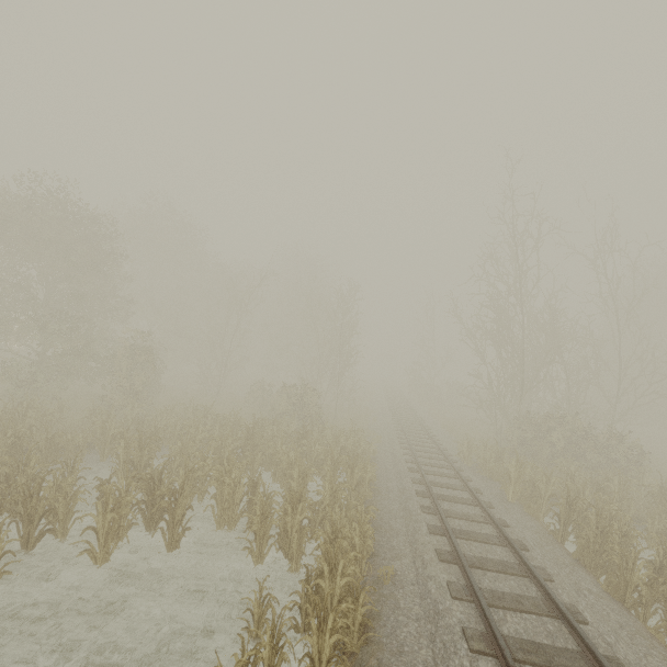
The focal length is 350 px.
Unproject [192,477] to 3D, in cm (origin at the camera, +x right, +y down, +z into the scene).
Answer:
(-393, 404, 970)

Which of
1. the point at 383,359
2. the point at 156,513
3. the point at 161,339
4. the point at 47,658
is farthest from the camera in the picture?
the point at 383,359

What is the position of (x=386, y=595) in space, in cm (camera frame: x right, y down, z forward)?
(104, 516, 681)

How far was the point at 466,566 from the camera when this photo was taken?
7436mm

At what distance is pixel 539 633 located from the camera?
6069 millimetres

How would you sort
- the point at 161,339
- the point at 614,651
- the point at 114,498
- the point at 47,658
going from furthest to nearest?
1. the point at 161,339
2. the point at 114,498
3. the point at 614,651
4. the point at 47,658

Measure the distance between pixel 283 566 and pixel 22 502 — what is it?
19.5 ft

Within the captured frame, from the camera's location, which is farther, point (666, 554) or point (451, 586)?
point (666, 554)

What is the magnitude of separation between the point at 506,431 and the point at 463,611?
1561 centimetres

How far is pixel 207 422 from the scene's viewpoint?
16051mm

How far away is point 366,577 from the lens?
756 centimetres

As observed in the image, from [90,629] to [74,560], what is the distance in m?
2.21

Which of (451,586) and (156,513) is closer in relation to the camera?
(451,586)

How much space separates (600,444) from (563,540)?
34.5ft

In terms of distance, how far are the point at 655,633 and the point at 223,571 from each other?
29.2 ft

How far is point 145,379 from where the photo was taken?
60.2ft

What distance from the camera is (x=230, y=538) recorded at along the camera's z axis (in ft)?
30.6

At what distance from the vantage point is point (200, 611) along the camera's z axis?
22.3 ft

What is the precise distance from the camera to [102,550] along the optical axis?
293 inches

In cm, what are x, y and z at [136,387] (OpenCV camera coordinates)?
(-1020, 285, 1812)

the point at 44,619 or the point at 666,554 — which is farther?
the point at 666,554
